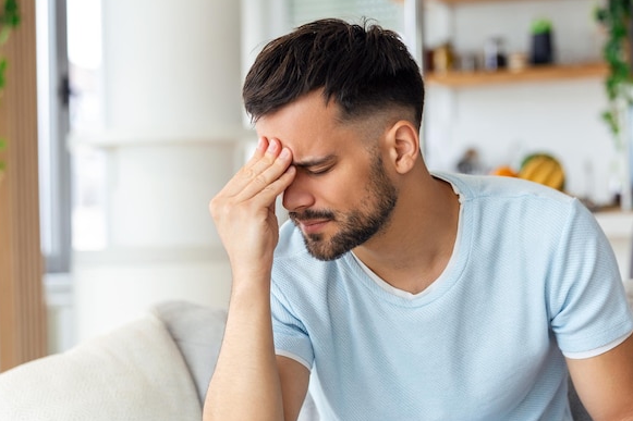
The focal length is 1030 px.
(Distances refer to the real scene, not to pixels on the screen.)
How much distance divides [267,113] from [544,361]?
1.99 feet

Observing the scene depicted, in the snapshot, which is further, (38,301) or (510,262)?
(38,301)

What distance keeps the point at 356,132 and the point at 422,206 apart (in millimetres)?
175

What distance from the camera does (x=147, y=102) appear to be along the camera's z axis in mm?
2835

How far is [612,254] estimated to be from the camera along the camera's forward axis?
5.46 feet

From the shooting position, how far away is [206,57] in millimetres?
2851

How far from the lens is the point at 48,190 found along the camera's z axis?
555 cm

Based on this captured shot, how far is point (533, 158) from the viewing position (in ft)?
9.07

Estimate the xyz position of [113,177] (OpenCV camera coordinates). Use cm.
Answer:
(-56, -9, 287)

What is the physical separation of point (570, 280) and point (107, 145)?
1.58 meters

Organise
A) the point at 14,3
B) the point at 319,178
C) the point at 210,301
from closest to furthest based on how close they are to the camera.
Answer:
the point at 319,178, the point at 210,301, the point at 14,3

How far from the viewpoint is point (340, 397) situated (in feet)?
5.53

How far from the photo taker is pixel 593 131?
570cm

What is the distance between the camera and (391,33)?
1.71m

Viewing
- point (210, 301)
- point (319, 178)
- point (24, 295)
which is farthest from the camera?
point (24, 295)

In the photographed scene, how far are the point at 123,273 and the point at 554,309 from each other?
1.46 meters

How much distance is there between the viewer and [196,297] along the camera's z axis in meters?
2.80

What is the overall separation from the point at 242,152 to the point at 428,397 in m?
1.61

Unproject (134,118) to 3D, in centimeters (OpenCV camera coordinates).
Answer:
(-50, -25, 284)

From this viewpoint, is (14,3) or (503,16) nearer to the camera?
(14,3)

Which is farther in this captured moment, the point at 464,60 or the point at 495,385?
the point at 464,60

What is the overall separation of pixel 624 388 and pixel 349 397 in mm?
433

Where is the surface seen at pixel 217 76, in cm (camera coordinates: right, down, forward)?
(-28, -37, 287)
